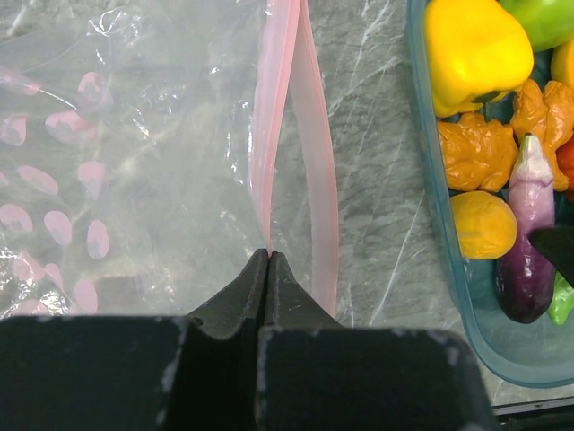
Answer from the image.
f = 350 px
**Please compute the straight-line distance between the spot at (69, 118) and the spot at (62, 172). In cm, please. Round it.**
4 cm

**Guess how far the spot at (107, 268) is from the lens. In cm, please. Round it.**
30 cm

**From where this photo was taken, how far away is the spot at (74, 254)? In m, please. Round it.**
0.30 m

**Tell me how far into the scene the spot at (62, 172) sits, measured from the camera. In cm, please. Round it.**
29 cm

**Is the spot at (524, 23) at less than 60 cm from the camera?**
yep

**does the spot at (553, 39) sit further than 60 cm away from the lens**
nope

